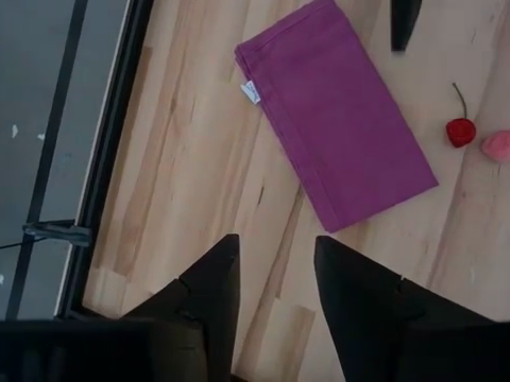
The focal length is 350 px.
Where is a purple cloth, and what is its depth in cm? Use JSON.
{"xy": [329, 106], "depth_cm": 35.7}
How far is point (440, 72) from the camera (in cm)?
33.4
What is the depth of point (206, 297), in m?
0.066
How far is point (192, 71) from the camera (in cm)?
41.7
